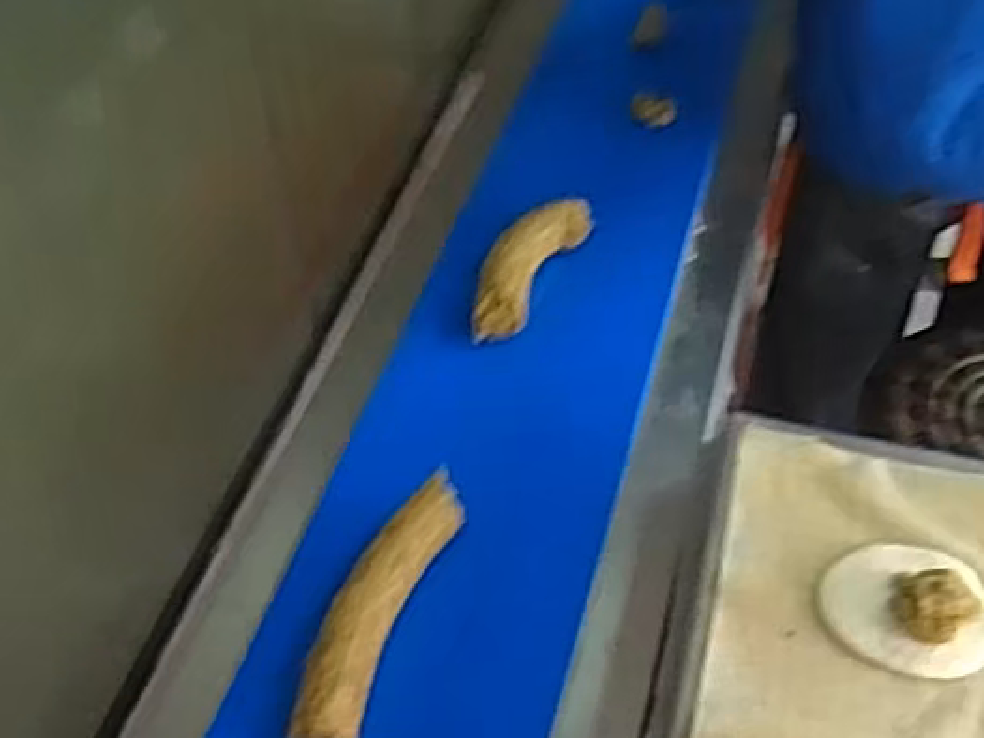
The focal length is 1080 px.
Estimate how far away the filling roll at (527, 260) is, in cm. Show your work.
Endpoints: (579, 199), (475, 343)
Actual size ≈ 14.2 cm
Size in the image = √((579 − 475)² + (343 − 199)²) = 178 px
Depth = focal length × actual size ÷ size in the image = 1080 × 14.2 ÷ 178 = 86.2 cm
